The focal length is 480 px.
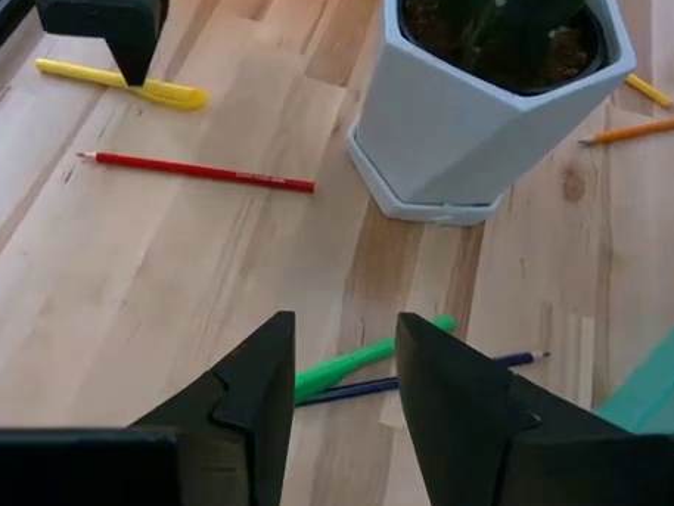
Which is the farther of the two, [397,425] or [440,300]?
[440,300]

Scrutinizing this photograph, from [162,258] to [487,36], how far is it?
0.233m

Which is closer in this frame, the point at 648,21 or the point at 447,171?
the point at 447,171

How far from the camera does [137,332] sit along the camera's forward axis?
291 mm

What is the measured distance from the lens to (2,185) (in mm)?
317

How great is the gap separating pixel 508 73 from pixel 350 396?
0.205 meters

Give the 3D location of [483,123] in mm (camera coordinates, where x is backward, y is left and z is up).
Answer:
(-241, -72, 64)

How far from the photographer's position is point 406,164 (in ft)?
1.008

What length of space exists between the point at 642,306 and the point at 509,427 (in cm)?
35.4

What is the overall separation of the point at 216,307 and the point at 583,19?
27.4cm

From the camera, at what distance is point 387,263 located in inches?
13.29

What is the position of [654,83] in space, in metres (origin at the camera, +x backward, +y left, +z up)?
(-0.455, -0.293, 0.157)

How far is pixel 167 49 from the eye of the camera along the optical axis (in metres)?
0.388

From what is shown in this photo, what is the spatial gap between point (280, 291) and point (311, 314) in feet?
0.085

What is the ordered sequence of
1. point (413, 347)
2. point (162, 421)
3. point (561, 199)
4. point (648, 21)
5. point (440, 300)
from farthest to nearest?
point (648, 21)
point (561, 199)
point (440, 300)
point (413, 347)
point (162, 421)

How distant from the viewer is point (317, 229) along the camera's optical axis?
1.115 ft

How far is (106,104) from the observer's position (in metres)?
0.357

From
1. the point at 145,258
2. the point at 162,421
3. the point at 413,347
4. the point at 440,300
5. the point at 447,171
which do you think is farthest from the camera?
the point at 440,300

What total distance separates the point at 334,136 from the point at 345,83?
0.057 metres

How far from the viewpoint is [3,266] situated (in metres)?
0.294

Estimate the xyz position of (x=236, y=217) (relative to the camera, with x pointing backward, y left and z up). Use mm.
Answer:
(-334, 71, 25)

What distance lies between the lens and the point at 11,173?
1.056 feet

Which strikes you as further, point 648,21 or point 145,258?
point 648,21
